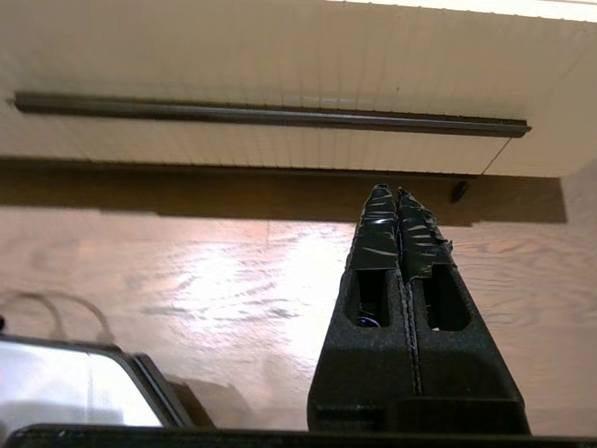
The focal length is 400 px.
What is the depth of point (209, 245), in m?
0.70
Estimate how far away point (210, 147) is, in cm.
55.0
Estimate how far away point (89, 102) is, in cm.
44.4
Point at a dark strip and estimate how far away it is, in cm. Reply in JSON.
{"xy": [267, 116], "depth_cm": 46.9}
